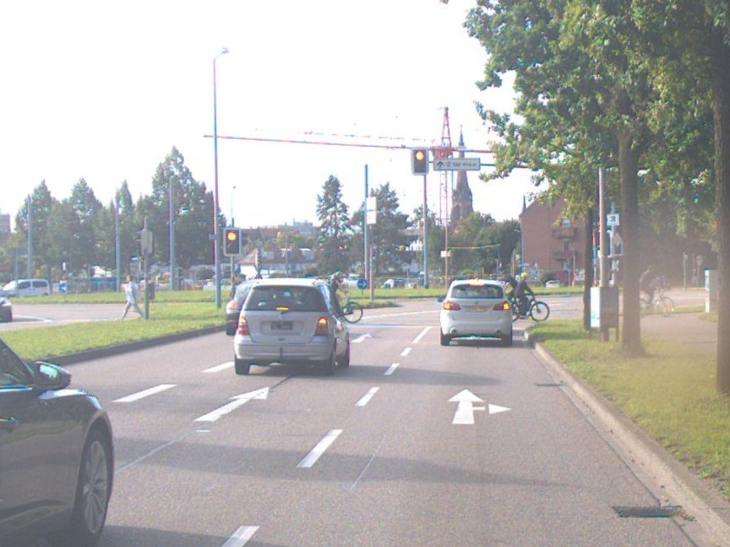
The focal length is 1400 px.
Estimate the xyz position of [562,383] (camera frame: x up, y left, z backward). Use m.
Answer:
(-1.71, -3.22, -22.61)

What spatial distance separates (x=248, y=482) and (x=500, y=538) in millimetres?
3102

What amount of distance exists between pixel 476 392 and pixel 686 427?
7.42 metres

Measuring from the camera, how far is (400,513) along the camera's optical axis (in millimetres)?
9643

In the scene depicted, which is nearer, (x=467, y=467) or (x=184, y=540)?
(x=184, y=540)

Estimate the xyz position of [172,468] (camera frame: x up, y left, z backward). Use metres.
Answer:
(-1.58, 1.62, -12.12)

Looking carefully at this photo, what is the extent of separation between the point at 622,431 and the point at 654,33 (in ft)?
14.8

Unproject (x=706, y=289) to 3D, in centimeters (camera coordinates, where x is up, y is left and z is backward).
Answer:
(-55, -1184, -4770)

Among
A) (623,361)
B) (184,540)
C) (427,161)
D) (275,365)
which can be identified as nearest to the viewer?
(184,540)

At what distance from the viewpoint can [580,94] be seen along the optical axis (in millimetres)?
24109

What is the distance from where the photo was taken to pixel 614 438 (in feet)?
47.5

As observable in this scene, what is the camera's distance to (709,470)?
33.9ft

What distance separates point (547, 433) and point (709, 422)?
197 cm

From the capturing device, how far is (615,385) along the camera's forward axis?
19.1 m

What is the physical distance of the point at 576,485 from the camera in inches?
434

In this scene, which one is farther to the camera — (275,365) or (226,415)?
(275,365)

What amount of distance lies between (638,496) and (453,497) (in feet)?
4.61

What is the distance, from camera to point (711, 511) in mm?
9080

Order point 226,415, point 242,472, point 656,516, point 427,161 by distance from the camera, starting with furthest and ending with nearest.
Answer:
point 427,161
point 226,415
point 242,472
point 656,516

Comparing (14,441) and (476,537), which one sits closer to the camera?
(14,441)

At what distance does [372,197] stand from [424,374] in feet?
141

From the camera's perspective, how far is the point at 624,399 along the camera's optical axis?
16514 mm

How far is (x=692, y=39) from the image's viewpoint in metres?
16.1
